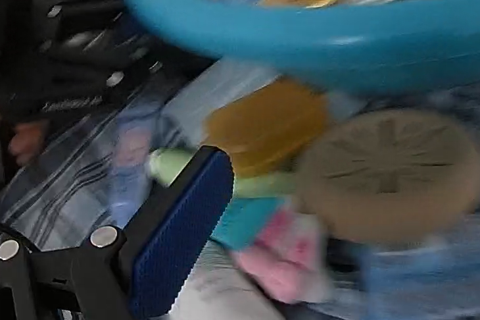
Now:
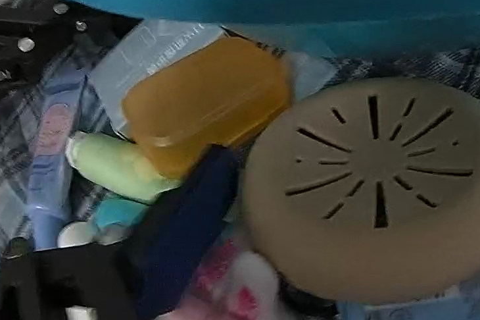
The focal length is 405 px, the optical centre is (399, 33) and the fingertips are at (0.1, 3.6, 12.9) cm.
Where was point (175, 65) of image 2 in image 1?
[244, 98]
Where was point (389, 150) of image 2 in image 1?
[397, 152]
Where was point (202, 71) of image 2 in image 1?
[265, 102]
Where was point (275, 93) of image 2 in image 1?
[320, 118]
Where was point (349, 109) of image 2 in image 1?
[372, 128]
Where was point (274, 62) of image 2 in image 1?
[318, 97]
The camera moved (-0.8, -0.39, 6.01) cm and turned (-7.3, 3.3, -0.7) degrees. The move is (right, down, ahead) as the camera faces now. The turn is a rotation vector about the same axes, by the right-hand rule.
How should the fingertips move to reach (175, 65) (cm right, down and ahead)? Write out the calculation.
Same point in image 1: (244, 98)
Lens distortion: too large to triangulate
Depth by eye ≈ 14.0 cm
Right of the camera ≈ -8.7 cm
Down from the camera ≈ 1.2 cm
From the fingertips = (right, down, depth) − fingertips = (-8.7, 1.2, 14.0) − (0.1, 3.6, 12.9) = (-8.8, -2.4, 1.1) cm
Is that point where the fingertips would close? no
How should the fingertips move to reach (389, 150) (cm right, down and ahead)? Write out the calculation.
Same point in image 1: (397, 152)
Lens distortion: small
Without the rotation = (397, 152) rotated by (7.3, -3.3, 0.7) degrees = (373, 98)
Shift in y = 98 − 150 = -52 px
Pixels from centre = 98 − 33 = 65 px
Depth = (focal length × move down − pixels from centre × move ahead) / shift = (405 × (-0.39) − 65 × 6.01) / (-52) = (-157.95 − 390.65) / (-52) = -548.6 / (-52) = 10.6 cm
Right of the camera = (x − centre x) × depth / focal length = (389 − 399) × 10.6 / 405 = -0.3 cm
Down from the camera = (y − centre y) × depth / focal length = (150 − 33) × 10.6 / 405 = 3.1 cm
From the fingertips = (right, down, depth) − fingertips = (-0.3, 3.1, 10.6) − (0.1, 3.6, 12.9) = (-0.4, -0.5, -2.3) cm
Is that point where the fingertips would close? maybe
